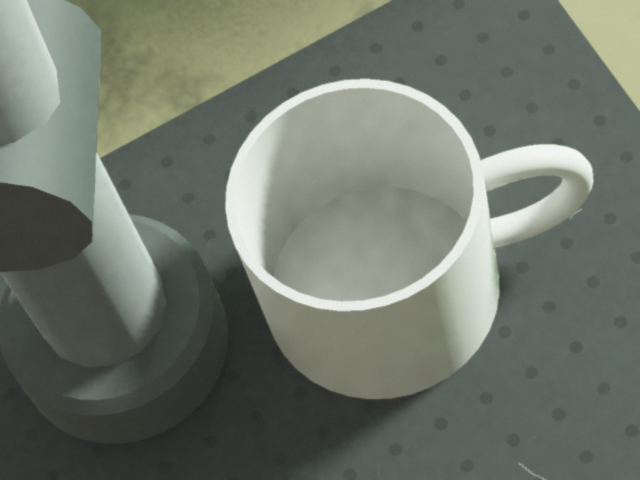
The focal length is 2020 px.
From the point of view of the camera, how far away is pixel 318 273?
0.714m

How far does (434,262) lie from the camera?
709 mm

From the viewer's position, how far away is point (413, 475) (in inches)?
26.78

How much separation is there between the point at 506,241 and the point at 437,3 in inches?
4.51

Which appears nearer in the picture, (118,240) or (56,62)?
(56,62)

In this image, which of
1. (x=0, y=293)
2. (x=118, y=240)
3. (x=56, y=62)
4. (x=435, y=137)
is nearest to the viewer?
(x=56, y=62)

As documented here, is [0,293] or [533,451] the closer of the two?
[533,451]

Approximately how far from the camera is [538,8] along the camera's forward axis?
2.472 ft

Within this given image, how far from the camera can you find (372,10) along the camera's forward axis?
76.5 cm

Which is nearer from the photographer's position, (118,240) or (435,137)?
(118,240)

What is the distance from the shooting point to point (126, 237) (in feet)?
2.075

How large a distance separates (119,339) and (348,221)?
104 millimetres

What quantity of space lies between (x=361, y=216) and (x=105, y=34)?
0.436 ft

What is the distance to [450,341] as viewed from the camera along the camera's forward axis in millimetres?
672

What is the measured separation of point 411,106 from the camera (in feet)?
2.178

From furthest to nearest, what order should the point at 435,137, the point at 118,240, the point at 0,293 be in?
1. the point at 0,293
2. the point at 435,137
3. the point at 118,240

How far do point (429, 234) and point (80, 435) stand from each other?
0.141 metres

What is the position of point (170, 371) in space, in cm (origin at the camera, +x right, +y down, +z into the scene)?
(-5.0, 4.4, 67.3)

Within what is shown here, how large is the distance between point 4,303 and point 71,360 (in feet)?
0.117

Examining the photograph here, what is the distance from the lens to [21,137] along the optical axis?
1.788 ft

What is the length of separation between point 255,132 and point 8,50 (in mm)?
157

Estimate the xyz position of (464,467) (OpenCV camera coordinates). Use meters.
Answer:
(0.049, 0.076, 0.679)

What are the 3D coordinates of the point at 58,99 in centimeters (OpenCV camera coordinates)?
(-7.2, -3.9, 55.6)
